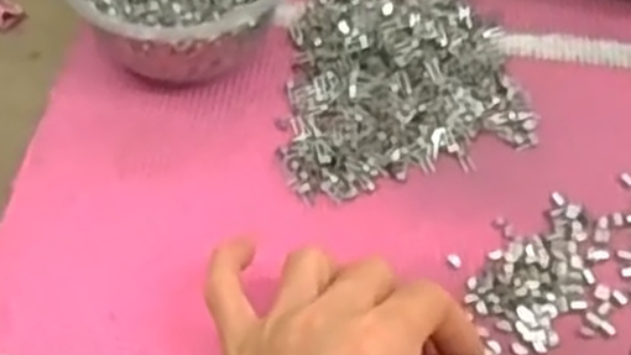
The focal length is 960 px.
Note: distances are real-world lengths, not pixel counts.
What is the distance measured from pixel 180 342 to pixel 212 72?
130mm

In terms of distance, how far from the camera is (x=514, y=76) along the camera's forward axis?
0.473 m

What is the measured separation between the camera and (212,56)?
44.1 centimetres

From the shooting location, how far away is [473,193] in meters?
0.441

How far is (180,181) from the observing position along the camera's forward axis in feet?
1.440

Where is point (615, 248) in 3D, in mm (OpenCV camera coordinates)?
(130, 30, 424)

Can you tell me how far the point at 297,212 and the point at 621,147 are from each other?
0.156 meters

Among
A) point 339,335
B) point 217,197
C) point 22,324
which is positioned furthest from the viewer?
point 217,197

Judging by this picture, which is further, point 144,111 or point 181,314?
point 144,111

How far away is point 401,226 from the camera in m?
0.429

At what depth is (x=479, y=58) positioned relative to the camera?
0.472m

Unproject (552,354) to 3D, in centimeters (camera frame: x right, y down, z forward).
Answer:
(9.6, 7.2, 39.7)

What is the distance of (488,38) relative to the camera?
0.482 meters

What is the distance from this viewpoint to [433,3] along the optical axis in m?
0.485

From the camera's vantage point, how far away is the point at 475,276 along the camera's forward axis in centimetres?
41.4

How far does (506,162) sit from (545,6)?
10.7 cm

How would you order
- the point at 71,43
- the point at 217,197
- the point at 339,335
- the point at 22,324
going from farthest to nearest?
the point at 71,43 > the point at 217,197 > the point at 22,324 > the point at 339,335

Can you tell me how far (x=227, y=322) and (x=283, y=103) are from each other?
0.462 feet

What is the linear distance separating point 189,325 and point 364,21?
0.177 meters

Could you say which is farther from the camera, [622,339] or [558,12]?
[558,12]

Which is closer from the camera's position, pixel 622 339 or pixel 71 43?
pixel 622 339

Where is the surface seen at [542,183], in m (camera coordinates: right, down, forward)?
(0.103, 0.003, 0.445)

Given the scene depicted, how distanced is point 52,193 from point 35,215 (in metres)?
0.013
